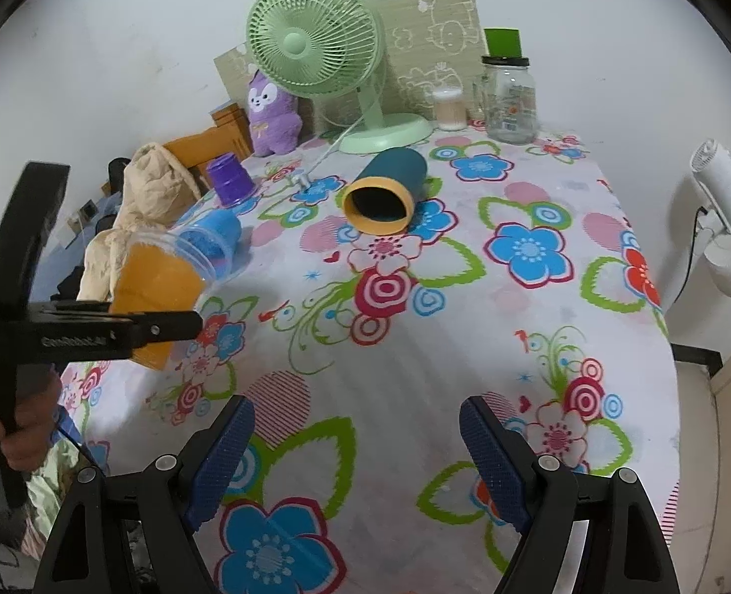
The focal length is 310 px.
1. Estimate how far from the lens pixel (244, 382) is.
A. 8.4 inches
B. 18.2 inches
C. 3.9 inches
A.
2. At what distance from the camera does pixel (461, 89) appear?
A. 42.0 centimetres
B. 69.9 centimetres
A.
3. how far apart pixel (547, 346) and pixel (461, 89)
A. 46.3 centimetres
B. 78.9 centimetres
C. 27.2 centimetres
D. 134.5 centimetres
A.
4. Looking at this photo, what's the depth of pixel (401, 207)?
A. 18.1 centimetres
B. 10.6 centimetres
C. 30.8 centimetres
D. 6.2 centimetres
C.
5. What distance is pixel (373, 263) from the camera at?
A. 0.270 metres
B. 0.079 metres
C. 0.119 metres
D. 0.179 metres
A.
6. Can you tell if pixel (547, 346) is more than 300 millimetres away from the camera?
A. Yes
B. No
B.
